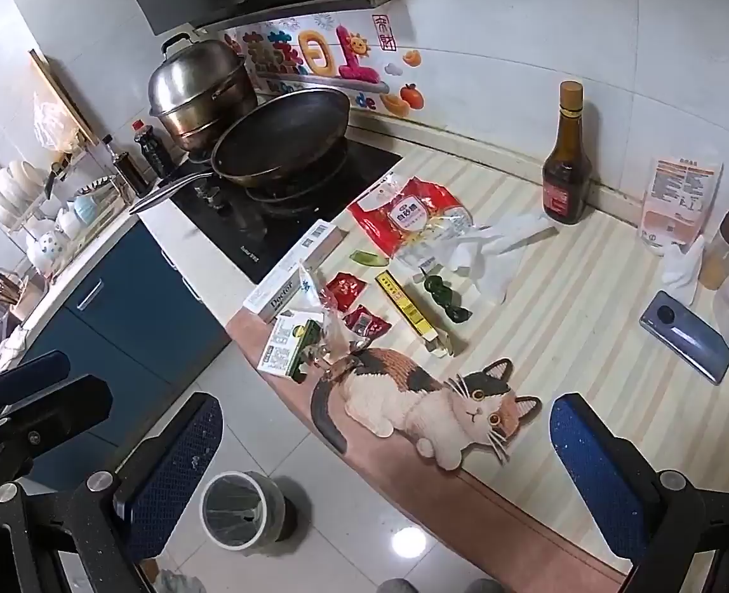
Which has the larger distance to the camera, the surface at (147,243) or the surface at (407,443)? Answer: The surface at (147,243).
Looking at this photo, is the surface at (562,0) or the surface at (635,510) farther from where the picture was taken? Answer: The surface at (562,0).
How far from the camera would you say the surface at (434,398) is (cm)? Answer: 49.8 centimetres.
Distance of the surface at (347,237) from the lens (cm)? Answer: 72.6 centimetres.
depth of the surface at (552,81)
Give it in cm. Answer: 48.7 centimetres.
